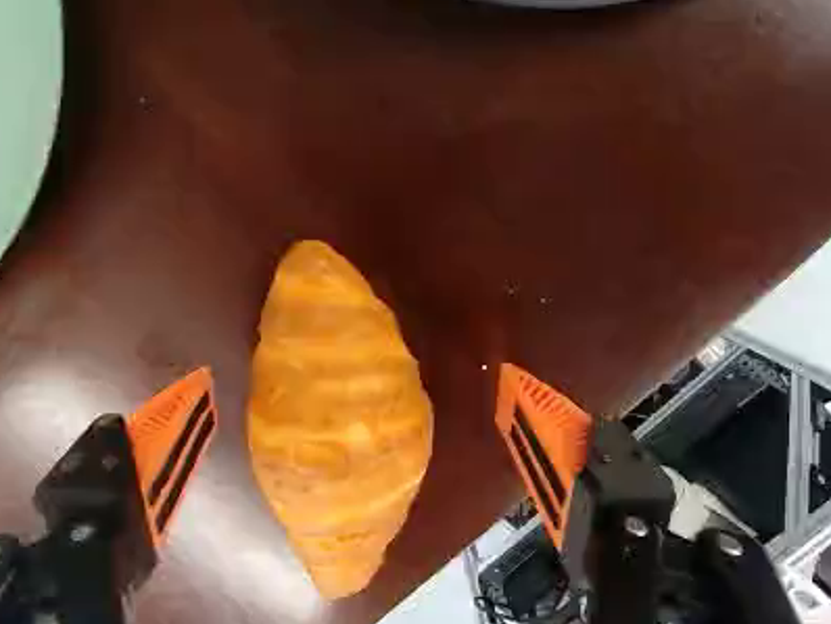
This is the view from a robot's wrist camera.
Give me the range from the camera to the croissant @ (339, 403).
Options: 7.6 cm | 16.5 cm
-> 16.5 cm
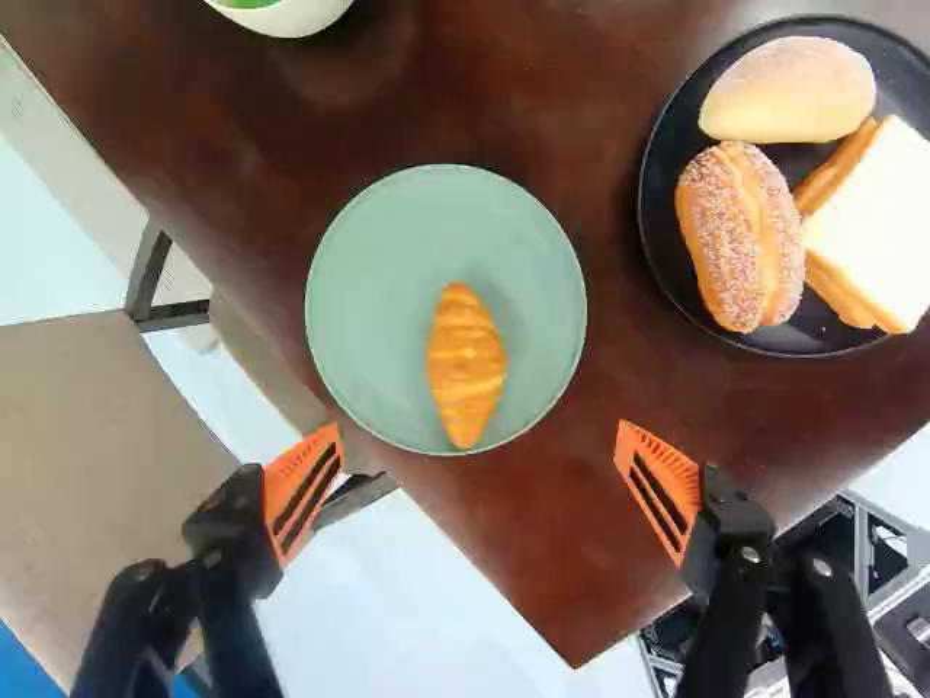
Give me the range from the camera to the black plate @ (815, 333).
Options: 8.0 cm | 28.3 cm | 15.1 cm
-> 28.3 cm
